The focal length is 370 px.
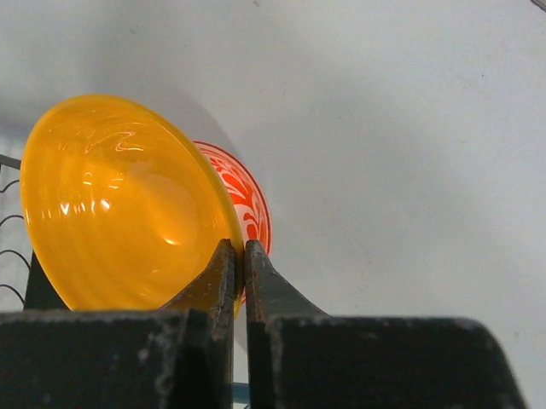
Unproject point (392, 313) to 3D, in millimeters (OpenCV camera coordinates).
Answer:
(77, 71, 245)

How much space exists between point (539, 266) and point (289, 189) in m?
0.154

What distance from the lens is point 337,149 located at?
10.00 inches

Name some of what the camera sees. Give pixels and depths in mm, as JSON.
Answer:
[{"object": "yellow bowl", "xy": [124, 204], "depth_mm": 189}]

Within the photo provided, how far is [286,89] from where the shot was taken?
26.5 cm

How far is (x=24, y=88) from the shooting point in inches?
13.91

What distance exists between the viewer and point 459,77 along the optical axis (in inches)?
9.07

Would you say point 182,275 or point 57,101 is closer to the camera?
point 182,275

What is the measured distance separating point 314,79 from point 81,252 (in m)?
0.186

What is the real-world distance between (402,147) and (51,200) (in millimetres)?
207

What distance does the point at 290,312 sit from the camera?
79 millimetres

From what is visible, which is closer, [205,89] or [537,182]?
[537,182]

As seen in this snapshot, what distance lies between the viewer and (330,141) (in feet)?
0.838

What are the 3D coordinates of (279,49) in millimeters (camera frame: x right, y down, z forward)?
(4, -112, 266)

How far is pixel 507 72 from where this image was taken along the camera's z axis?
223 mm

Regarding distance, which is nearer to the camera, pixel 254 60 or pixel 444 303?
pixel 444 303

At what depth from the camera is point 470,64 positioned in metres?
0.228

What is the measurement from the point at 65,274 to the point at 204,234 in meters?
0.075
